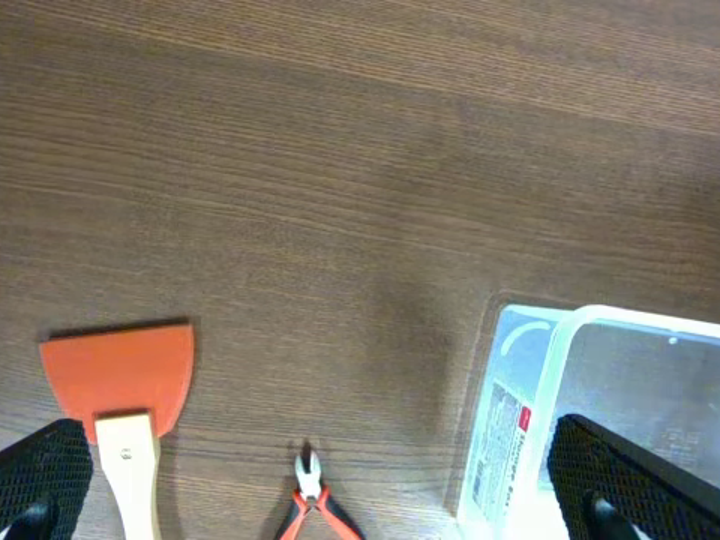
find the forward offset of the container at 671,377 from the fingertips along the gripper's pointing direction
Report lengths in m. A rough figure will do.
Roughly 0.21m ahead of the tips.
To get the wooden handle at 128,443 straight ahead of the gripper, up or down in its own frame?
It's down.
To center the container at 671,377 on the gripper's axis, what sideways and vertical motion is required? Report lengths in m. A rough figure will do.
Shift 0.25m right and 0.15m down.
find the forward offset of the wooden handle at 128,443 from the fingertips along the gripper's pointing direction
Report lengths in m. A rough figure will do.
Roughly 0.16m ahead of the tips.
